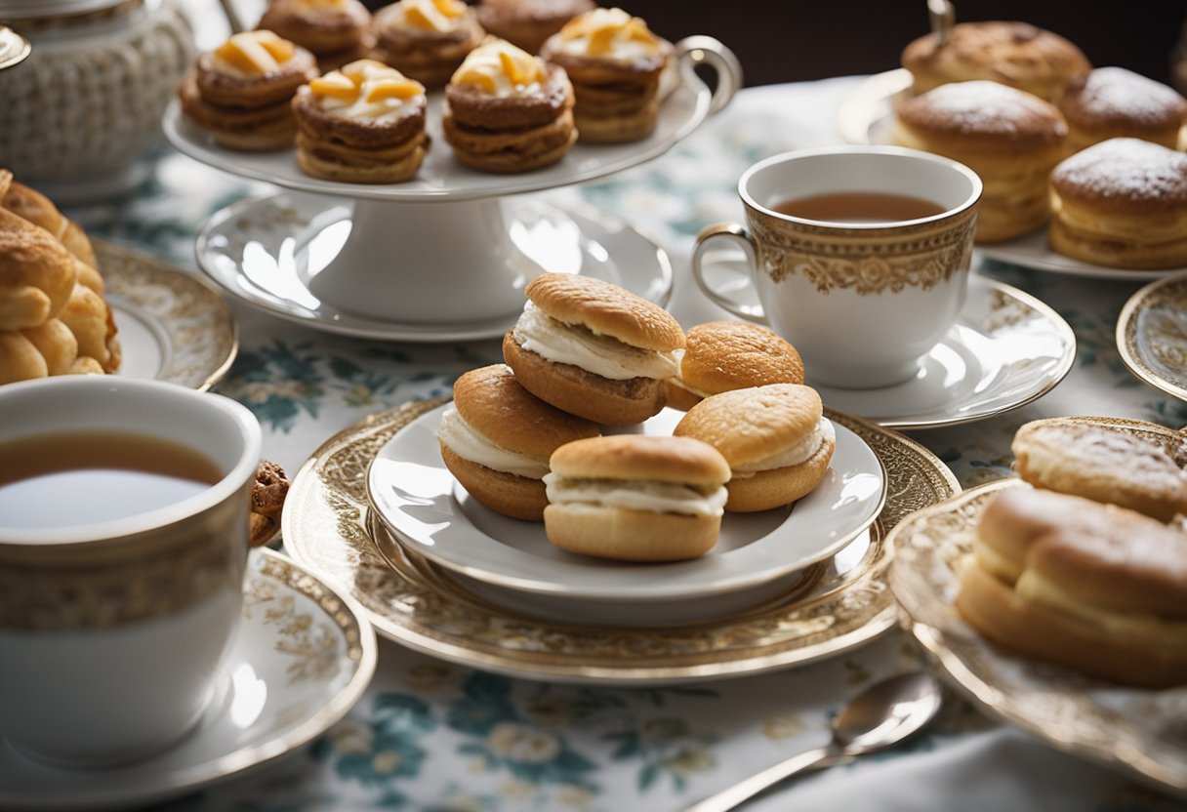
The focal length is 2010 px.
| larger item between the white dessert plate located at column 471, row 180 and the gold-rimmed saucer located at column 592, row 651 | white dessert plate |
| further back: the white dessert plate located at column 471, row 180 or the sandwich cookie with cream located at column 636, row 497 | white dessert plate |
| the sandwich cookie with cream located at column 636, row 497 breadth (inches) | 2.0 |
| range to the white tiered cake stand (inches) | 32.1 |
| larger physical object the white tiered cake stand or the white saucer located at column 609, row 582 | white tiered cake stand |
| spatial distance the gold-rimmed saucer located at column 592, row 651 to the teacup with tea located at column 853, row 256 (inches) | 8.4 |
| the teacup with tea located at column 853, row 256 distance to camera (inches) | 28.4 |
